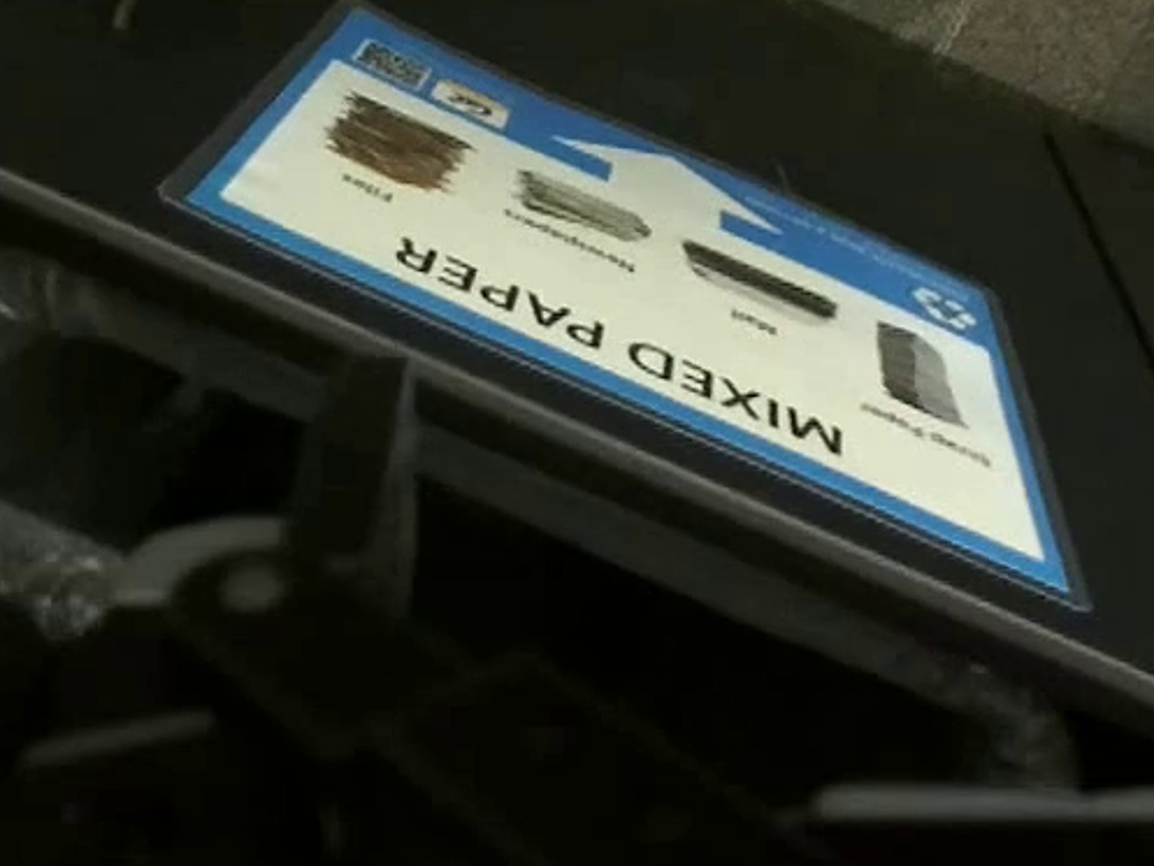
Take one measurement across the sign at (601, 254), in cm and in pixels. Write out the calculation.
Physical span ≈ 28.2 cm
Opposite edges: (260, 102), (1037, 448)
Span in pixels = √((1037 - 260)² + (448 - 102)²) = 851 px
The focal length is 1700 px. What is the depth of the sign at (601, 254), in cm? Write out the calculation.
Distance = focal length · physical span / span in pixels = 1700 · 28.2 / 851 = 56.3 cm
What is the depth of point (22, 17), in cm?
54.4
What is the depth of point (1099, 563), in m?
0.510
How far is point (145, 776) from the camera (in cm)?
10.9
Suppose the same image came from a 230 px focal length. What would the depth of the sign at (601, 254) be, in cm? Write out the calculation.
Distance = focal length · physical span / span in pixels = 230 · 28.2 / 851 = 7.6 cm
